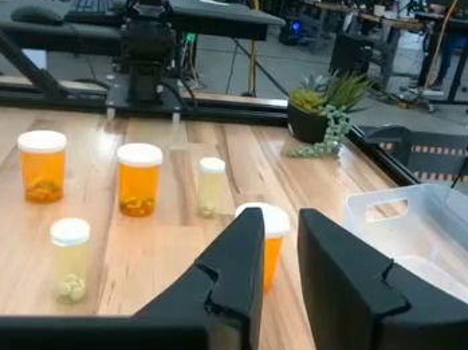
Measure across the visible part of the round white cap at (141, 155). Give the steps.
True size ≈ 4.5 cm
Opposite edges: (117, 155), (162, 155)
Size in the image = 162 − 117 = 45 px
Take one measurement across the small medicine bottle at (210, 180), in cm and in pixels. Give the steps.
True size ≈ 6.7 cm
Opposite edges: (208, 217), (213, 156)
Size in the image = √((213 − 208)² + (217 − 156)²) = 61 px
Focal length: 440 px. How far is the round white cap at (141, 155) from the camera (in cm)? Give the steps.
Depth = focal length × true size / size in the image = 440 × 4.5 / 45 = 44.0 cm
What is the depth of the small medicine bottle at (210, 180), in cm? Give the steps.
Depth = focal length × true size / size in the image = 440 × 6.7 / 61 = 48.3 cm
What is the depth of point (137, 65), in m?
0.72
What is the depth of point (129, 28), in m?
0.68
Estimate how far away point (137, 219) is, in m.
0.45
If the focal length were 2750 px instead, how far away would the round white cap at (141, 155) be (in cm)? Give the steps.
Depth = focal length × true size / size in the image = 2750 × 4.5 / 45 = 275.0 cm
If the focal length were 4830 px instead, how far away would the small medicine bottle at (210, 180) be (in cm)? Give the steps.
Depth = focal length × true size / size in the image = 4830 × 6.7 / 61 = 530.5 cm
